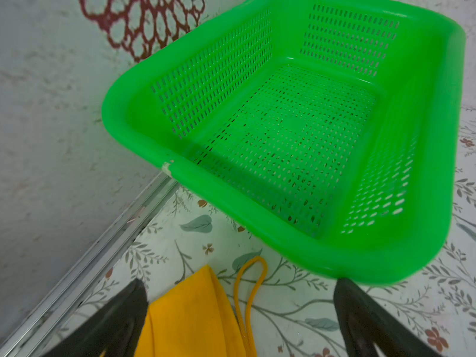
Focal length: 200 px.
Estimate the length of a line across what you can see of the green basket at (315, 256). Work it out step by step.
True span ~ 24.5 cm
Opposite edges: (102, 120), (456, 148)
Span in the image = sqrt((456 - 102)**2 + (148 - 120)**2) = 355 px
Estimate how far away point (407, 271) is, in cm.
9.1
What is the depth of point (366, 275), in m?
0.092
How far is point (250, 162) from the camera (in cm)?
24.9
